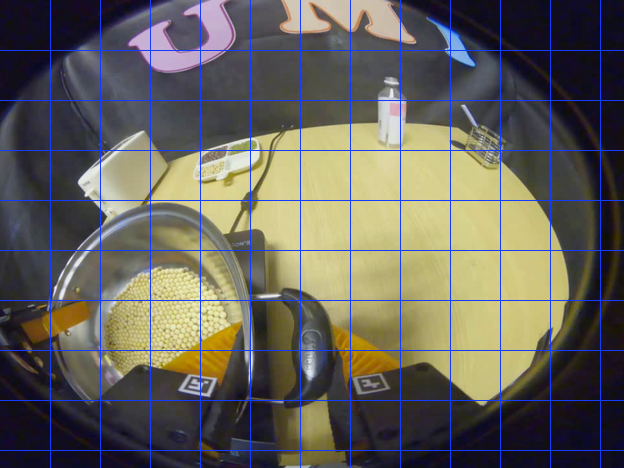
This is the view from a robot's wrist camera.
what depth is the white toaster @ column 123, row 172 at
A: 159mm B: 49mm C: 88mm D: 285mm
D
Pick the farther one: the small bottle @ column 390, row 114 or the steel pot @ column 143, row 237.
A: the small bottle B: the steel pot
A
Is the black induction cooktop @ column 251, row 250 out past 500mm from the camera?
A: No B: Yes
A
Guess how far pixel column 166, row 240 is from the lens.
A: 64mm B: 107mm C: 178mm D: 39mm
C
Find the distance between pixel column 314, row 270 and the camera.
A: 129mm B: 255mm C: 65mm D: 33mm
B
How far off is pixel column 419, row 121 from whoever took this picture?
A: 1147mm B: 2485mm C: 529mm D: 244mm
C
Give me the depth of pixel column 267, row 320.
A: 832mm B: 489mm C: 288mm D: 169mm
D
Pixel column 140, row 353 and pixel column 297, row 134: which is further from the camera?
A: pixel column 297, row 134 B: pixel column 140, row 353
A
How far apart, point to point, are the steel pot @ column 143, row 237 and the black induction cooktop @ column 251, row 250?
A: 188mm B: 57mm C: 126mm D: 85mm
C
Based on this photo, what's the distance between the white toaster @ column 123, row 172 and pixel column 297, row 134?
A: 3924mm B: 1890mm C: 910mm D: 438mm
D
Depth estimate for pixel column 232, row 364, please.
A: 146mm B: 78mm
B
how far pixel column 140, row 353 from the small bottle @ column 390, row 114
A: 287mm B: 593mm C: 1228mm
B
